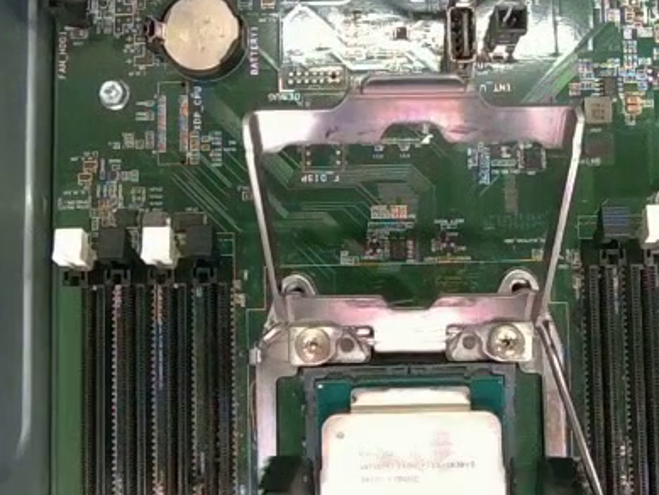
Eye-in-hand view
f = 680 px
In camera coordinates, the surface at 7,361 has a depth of 16.2 cm.
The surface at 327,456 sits 16.0 cm from the camera.
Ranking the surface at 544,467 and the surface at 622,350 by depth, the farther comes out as the surface at 622,350.
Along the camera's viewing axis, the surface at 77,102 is 17.7 cm out.
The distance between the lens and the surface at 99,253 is 15.8 cm.
